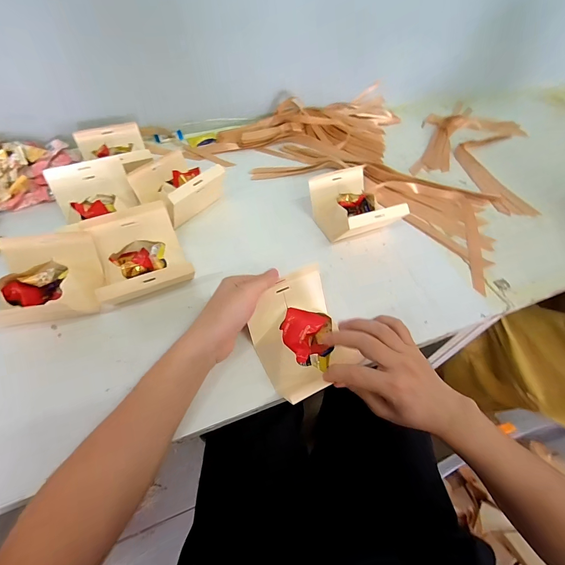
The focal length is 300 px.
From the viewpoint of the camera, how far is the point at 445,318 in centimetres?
50.1

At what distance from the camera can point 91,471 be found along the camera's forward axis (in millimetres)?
293

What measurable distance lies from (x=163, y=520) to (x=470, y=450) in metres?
0.94

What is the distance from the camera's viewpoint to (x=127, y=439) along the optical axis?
30.7 cm

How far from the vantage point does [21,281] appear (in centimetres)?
43.4

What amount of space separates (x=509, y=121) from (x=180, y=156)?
0.93 metres

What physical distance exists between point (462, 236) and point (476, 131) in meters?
0.43

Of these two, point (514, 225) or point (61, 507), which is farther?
point (514, 225)

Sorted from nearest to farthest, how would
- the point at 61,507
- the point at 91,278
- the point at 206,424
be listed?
the point at 61,507, the point at 206,424, the point at 91,278

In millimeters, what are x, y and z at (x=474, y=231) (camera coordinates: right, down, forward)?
(382, -100, 598)

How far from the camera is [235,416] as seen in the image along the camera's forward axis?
39.3cm

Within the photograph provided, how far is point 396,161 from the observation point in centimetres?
75.0

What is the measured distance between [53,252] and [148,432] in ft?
1.09

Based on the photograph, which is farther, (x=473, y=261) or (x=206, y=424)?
(x=473, y=261)

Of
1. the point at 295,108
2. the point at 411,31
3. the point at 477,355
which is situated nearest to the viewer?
the point at 295,108

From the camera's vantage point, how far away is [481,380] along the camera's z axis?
889 millimetres

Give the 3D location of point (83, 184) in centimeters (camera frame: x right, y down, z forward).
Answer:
(-36.5, -18.0, 56.2)

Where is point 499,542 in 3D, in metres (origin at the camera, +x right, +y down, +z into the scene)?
(0.435, 0.520, 0.600)

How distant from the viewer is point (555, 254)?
60.0 centimetres

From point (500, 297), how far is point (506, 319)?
316 mm

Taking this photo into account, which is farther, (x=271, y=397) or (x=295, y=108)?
(x=295, y=108)

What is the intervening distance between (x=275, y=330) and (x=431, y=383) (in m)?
0.21

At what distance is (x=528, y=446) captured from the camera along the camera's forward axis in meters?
0.73
